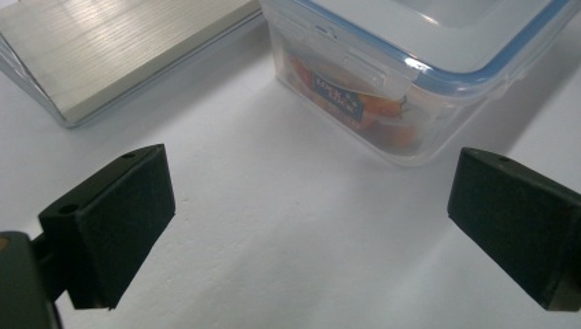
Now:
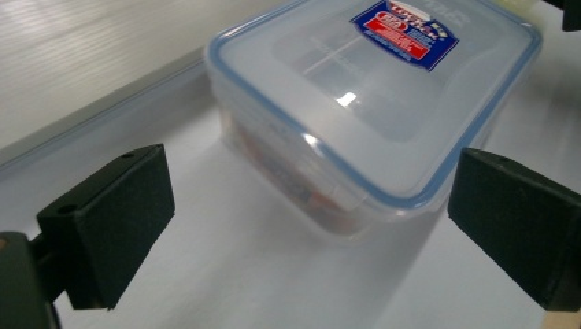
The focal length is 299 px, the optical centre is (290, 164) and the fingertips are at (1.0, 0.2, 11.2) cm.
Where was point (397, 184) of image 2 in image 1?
[457, 65]
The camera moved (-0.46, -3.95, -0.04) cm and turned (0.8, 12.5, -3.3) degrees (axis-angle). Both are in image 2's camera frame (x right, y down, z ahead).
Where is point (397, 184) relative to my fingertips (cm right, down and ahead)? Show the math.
Same point in image 1: (457, 65)
Lens distortion: small
With the camera's turn undone = (457, 65) rotated by (-0.8, -12.5, 3.3) degrees = (384, 85)
Disparity in y = 85 - 184 = -99 px
Pixels from centre = 85 - 164 = -79 px
Depth = (focal length · move down - pixels from centre · move ahead) / disparity = (299 · (-3.95) - (-79) · (-0.04)) / (-99) = (-1181.05 - 3.16) / (-99) = -1184.21 / (-99) = 12.0 cm
Right of the camera = (x - centre x) · depth / focal length = (397 - 290) · 12.0 / 299 = 4.3 cm
Down from the camera = (y - centre y) · depth / focal length = (184 - 164) · 12.0 / 299 = 0.8 cm
From the fingertips = (right, down, depth) - fingertips = (4.3, 0.8, 12.0) - (1.0, 0.2, 11.2) = (3.3, 0.6, 0.8) cm
Between the fingers? maybe
